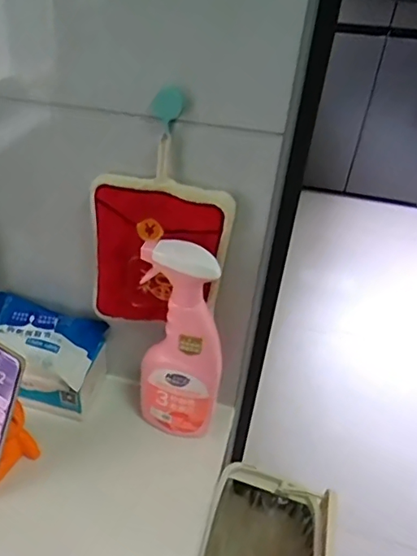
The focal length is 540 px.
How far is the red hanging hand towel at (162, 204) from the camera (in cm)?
58.2
